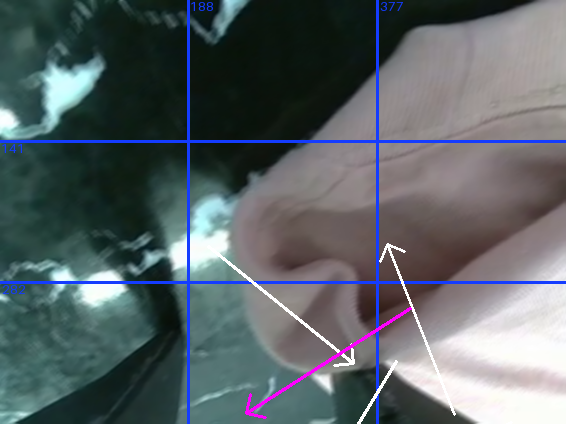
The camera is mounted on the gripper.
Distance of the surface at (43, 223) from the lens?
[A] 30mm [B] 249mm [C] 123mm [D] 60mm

C

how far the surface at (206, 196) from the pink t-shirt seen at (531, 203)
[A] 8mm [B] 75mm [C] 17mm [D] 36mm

B

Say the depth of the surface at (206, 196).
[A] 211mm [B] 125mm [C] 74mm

B

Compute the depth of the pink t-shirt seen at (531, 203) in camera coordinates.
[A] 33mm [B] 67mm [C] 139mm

C

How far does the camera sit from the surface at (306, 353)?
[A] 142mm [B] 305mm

A

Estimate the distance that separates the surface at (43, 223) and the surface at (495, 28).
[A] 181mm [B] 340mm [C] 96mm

C

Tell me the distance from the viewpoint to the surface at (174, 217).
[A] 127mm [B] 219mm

A

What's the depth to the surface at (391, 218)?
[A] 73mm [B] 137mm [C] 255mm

B

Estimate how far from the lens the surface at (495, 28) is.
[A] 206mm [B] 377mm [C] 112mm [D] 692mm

C

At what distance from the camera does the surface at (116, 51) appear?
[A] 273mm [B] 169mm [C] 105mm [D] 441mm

C

